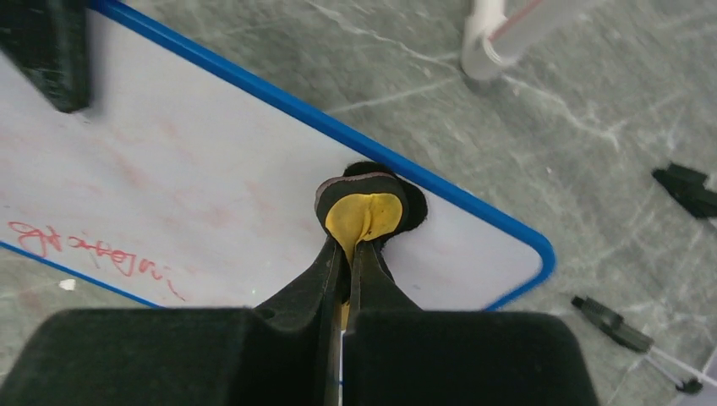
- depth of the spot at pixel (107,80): 14 cm
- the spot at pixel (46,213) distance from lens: 21 cm
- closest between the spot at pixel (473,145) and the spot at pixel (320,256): the spot at pixel (320,256)
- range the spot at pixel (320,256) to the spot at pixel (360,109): 20 cm
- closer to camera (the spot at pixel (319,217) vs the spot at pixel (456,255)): the spot at pixel (319,217)
